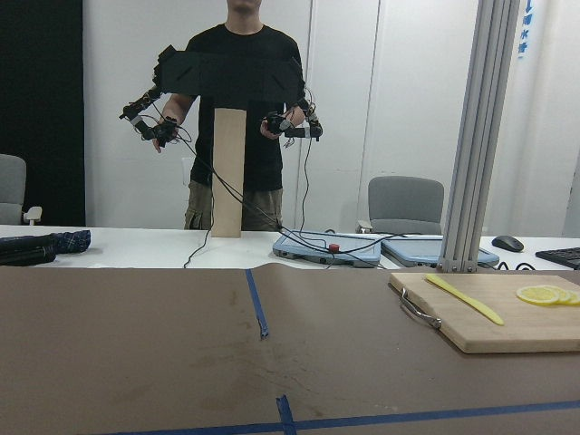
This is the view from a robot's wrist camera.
lens-to-pixel x=431, y=41 distance (feet): 9
distance between pixel x=209, y=345 and pixel x=478, y=204 (feet): 2
pixel x=24, y=43 to pixel x=574, y=403 dist (feet): 8
